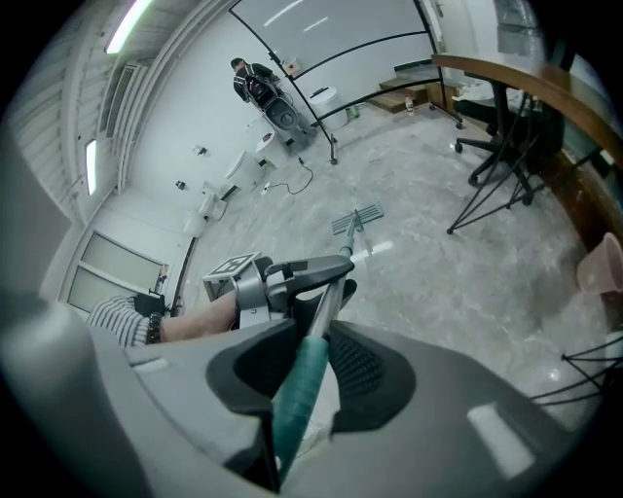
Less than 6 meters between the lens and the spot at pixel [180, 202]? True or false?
True
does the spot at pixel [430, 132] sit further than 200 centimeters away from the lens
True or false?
False
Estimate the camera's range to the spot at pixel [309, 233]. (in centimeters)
Approx. 114.0 centimeters
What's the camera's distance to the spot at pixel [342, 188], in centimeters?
Approx. 114.9 centimeters
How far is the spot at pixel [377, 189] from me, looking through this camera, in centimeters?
Approx. 95.3 centimeters
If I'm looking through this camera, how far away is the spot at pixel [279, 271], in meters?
Approx. 0.169 meters
